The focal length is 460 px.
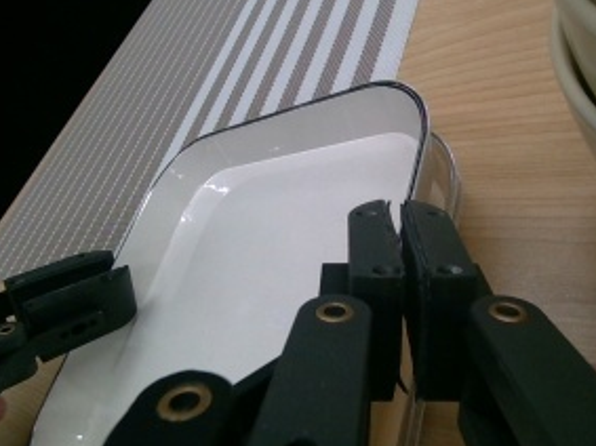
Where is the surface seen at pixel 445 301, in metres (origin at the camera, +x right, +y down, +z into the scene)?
(0.024, 0.013, 0.073)

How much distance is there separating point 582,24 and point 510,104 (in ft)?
0.364

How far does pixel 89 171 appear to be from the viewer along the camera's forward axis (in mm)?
339

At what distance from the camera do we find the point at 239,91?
28.9cm

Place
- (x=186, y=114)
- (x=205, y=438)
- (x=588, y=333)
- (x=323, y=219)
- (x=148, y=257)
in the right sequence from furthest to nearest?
(x=186, y=114)
(x=148, y=257)
(x=323, y=219)
(x=588, y=333)
(x=205, y=438)

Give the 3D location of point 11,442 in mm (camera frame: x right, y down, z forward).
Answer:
(-129, 100, 229)

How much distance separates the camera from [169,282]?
218mm

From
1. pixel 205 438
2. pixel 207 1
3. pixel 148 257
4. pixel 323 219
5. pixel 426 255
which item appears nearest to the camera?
pixel 205 438

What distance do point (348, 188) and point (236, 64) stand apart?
16.3 centimetres

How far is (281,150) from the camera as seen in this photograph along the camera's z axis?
0.724ft

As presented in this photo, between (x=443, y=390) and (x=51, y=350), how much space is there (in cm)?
15.9

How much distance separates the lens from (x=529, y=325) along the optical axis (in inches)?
2.51

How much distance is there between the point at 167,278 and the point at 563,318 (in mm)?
167

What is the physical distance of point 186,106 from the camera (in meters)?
0.315

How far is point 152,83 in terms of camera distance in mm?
362

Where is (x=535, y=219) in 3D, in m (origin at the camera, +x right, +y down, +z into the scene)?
(0.079, -0.001, 0.144)

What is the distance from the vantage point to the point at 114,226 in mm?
283

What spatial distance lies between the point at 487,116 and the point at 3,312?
208 mm

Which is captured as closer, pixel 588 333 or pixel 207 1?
pixel 588 333

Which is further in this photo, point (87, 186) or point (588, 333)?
point (87, 186)

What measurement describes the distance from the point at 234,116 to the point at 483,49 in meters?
0.145

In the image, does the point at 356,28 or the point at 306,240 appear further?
the point at 356,28

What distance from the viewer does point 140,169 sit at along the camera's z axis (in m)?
0.302
